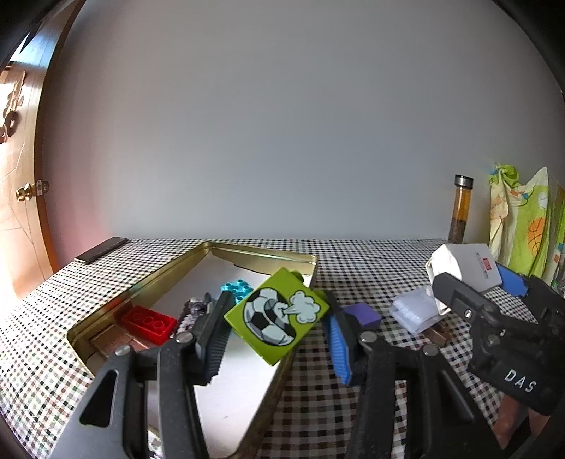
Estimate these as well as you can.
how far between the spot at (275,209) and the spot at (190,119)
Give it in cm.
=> That's roughly 32.6 cm.
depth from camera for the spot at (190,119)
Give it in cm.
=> 46.1 cm.
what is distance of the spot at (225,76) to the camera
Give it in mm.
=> 421 mm, roughly.
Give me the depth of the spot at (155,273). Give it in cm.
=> Around 25.0 cm.
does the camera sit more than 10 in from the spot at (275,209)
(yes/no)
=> yes
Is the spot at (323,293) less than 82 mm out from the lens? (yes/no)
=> no
